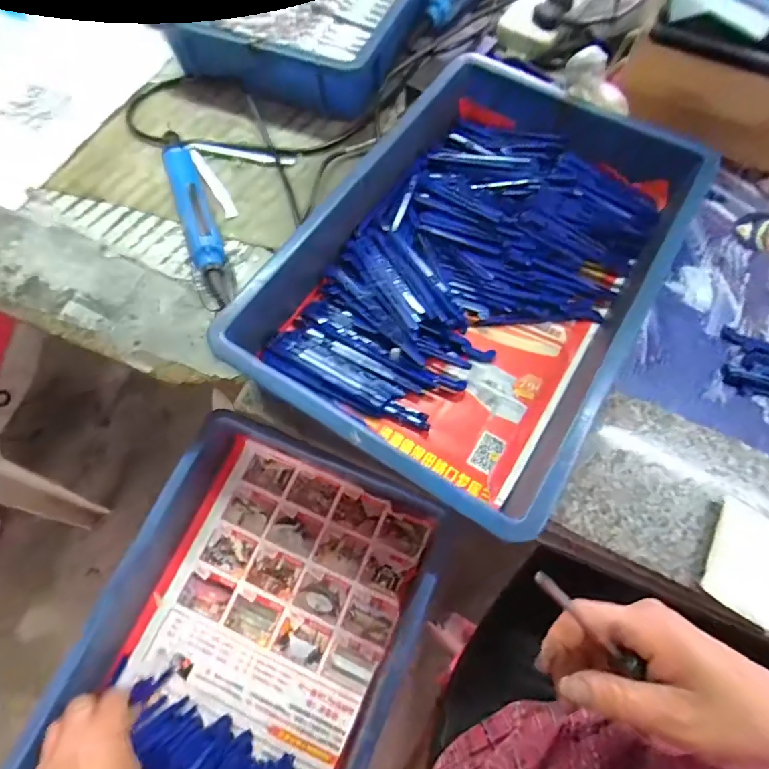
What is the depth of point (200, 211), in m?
0.461
